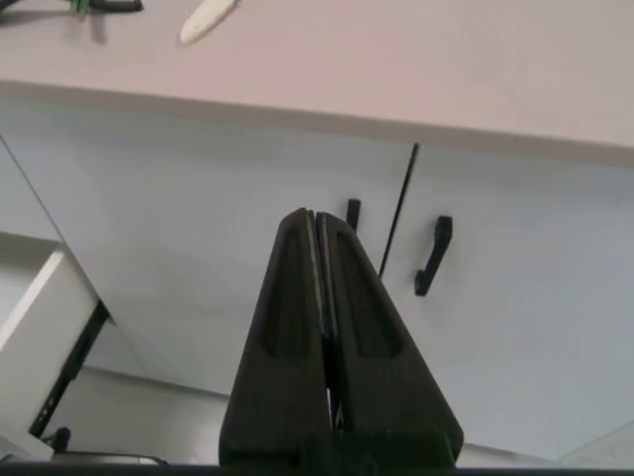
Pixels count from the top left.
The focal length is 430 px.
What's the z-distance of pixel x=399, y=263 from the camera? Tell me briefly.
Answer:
474 mm, roughly.
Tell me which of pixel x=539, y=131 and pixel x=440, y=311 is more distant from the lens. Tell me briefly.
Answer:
Looks like pixel x=440, y=311.
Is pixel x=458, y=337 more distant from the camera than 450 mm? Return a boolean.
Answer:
true
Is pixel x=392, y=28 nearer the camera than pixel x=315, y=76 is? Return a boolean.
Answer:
false
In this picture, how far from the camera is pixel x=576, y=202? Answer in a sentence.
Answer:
It's about 386 mm away.
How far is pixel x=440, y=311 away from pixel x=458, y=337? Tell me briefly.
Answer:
Estimated: 67 mm.
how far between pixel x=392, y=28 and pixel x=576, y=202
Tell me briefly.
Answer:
approx 230 mm
